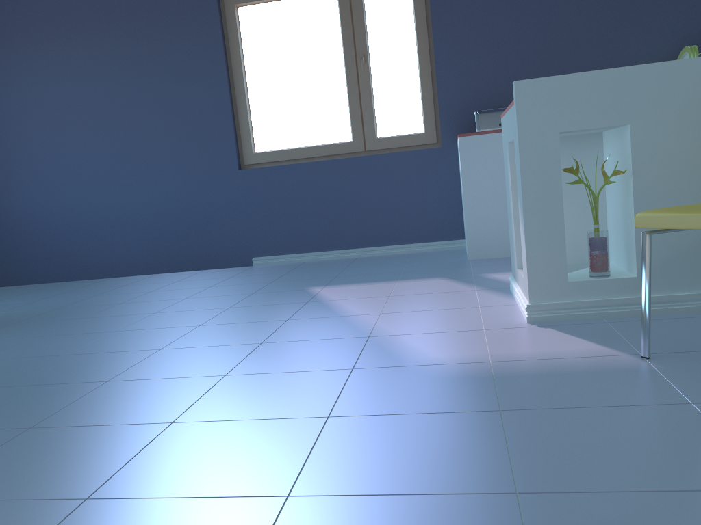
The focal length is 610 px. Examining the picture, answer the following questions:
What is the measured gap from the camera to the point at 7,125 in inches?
184

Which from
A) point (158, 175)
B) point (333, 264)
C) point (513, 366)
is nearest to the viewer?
point (513, 366)

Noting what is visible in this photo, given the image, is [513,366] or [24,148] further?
[24,148]

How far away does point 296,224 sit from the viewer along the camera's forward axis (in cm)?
441

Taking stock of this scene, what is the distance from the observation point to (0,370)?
85.5 inches

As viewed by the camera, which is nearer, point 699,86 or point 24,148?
point 699,86

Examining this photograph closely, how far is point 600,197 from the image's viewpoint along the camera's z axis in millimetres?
2306

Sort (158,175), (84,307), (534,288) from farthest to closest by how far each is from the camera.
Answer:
(158,175) → (84,307) → (534,288)

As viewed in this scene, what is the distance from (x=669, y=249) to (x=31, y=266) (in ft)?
15.0

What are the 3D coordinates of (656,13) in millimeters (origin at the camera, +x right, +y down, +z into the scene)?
(1931, -1576, 3835)

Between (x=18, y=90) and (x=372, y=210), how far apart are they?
113 inches

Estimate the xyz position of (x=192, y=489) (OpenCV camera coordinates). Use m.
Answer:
(-0.29, 0.42, 1.12)

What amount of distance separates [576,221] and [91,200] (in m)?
3.69

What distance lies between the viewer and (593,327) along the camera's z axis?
75.5 inches

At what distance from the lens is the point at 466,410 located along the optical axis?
4.45ft

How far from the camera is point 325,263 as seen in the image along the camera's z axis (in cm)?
422

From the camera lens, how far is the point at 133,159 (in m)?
4.55

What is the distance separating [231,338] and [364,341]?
1.83 feet

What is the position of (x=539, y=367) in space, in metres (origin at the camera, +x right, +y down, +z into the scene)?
(0.49, 0.28, 1.59)

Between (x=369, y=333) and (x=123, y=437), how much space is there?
37.5 inches

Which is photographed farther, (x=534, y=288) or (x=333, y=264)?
(x=333, y=264)

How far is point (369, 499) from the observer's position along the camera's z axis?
3.34 feet

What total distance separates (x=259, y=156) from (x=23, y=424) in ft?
10.2
